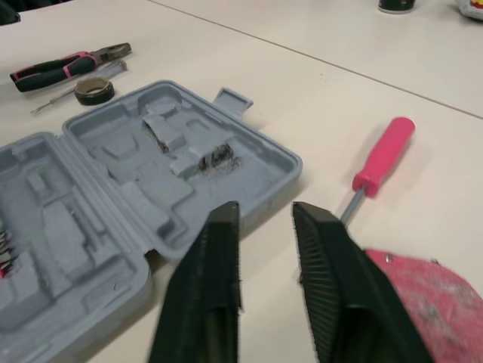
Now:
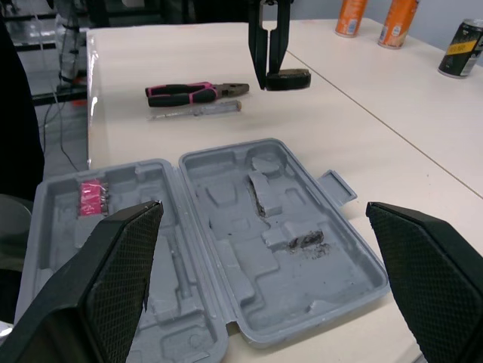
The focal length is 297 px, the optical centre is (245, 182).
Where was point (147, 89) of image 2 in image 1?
[12, 75]
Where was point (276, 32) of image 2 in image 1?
out of view
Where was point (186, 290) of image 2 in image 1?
[98, 242]
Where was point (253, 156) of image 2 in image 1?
[146, 103]
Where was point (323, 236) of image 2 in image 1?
[231, 149]
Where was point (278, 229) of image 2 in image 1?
[184, 157]
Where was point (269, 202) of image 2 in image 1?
[170, 136]
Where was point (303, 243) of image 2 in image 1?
[213, 161]
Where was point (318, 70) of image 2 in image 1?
[201, 16]
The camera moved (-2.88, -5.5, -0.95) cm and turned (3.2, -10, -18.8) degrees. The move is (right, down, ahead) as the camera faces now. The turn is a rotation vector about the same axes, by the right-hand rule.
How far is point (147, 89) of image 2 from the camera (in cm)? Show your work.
Same point in image 1: (12, 75)
Lens distortion: too large to triangulate
Estimated depth: about 41.8 cm
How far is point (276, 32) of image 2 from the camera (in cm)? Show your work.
Same point in image 1: out of view, so can't triangulate
Estimated depth: about 25.7 cm
